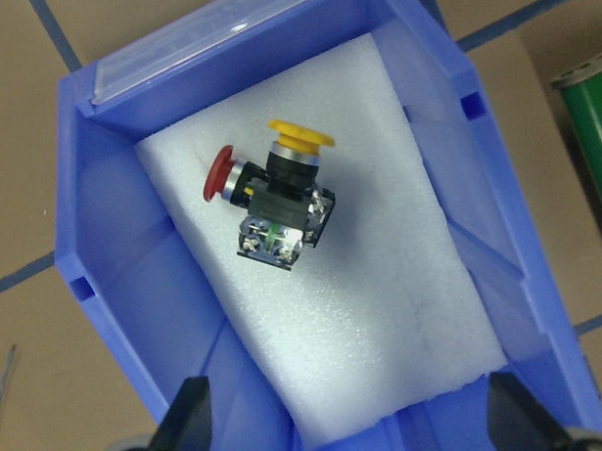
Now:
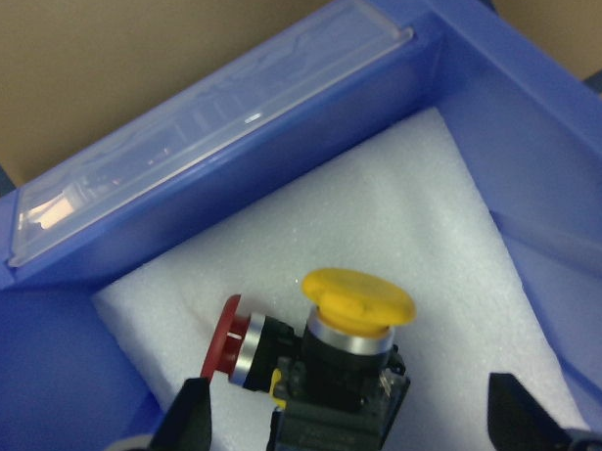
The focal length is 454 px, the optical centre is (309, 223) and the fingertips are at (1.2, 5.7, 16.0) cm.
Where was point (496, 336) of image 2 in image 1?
[403, 196]
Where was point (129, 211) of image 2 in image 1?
[167, 75]
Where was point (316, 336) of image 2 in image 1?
[273, 153]
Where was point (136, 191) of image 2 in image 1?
[170, 63]
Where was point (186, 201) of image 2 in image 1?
[199, 76]
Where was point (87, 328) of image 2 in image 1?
[132, 165]
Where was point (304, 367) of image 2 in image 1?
[268, 183]
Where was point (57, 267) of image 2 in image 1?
[120, 110]
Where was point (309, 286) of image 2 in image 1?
[270, 124]
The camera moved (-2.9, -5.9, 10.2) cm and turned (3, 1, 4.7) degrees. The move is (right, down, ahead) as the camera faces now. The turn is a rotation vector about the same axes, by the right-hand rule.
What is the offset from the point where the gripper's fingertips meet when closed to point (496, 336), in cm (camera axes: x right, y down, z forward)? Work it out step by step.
Match in image 1: (403, 196)
Lens distortion: small
Corrected for the turn = (403, 196) rotated by (-3, -1, -4.7) degrees = (393, 213)
Disparity in y = 213 - 336 = -123 px
Pixels from centre = 213 - 223 = -10 px
Depth = (focal length · move down - pixels from centre · move ahead) / disparity = (454 · (-5.9) - (-10) · 10.2) / (-123) = (-2678.6 - (-102)) / (-123) = -2576.6 / (-123) = 20.9 cm
Right of the camera = (x - centre x) · depth / focal length = (496 - 309) · 20.9 / 454 = 8.6 cm
Down from the camera = (y - centre y) · depth / focal length = (336 - 223) · 20.9 / 454 = 5.2 cm
Offset = (right, down, depth) - fingertips = (8.6, 5.2, 20.9) - (1.2, 5.7, 16.0) = (7.4, -0.5, 4.9) cm
Between the fingers? no
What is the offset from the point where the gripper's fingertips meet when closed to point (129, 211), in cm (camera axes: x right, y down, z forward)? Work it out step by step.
Match in image 1: (167, 75)
Lens distortion: small
Corrected for the turn = (167, 75) rotated by (-3, -1, -4.7) degrees = (150, 112)
Disparity in y = 112 - 211 = -99 px
Pixels from centre = 112 - 223 = -111 px
Depth = (focal length · move down - pixels from centre · move ahead) / disparity = (454 · (-5.9) - (-111) · 10.2) / (-99) = (-2678.6 - (-1132.2)) / (-99) = -1546.4 / (-99) = 15.6 cm
Right of the camera = (x - centre x) · depth / focal length = (129 - 309) · 15.6 / 454 = -6.2 cm
Down from the camera = (y - centre y) · depth / focal length = (211 - 223) · 15.6 / 454 = -0.4 cm
Offset = (right, down, depth) - fingertips = (-6.2, -0.4, 15.6) - (1.2, 5.7, 16.0) = (-7.4, -6.1, -0.4) cm
Between the fingers? no
